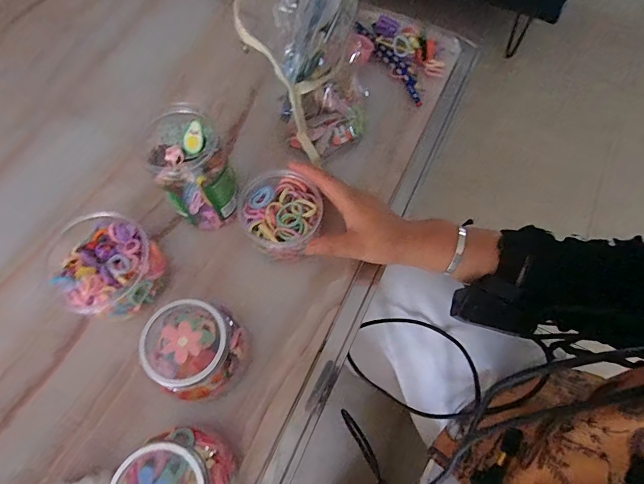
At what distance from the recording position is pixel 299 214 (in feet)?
1.25

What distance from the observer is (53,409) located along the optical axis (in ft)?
1.15

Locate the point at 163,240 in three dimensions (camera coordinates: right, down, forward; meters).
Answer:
(-0.173, -0.001, 0.409)

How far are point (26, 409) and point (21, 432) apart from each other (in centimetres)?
1.9

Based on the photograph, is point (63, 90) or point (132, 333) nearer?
point (132, 333)

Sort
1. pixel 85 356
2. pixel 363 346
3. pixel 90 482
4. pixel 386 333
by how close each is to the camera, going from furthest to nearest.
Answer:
pixel 363 346 > pixel 386 333 > pixel 85 356 > pixel 90 482

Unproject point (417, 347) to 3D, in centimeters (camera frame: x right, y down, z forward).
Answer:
(11.9, 13.2, 47.0)

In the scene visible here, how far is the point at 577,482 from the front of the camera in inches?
8.08

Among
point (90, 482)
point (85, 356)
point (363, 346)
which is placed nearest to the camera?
point (90, 482)

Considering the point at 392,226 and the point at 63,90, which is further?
the point at 63,90

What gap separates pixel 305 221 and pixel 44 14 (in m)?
0.56

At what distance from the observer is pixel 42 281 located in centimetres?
39.4

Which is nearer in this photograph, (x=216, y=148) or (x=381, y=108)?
(x=216, y=148)

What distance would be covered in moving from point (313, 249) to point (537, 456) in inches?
8.85

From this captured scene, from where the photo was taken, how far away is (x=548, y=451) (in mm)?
222

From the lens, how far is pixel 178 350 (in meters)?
0.30

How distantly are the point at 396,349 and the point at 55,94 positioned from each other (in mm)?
636

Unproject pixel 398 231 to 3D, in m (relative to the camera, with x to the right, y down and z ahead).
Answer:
(0.075, -0.010, 0.371)

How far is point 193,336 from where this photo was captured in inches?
12.02

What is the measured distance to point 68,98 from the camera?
1.929 ft

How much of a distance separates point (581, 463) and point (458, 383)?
0.25 meters

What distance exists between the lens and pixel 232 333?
0.34 meters

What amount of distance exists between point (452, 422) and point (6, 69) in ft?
2.58
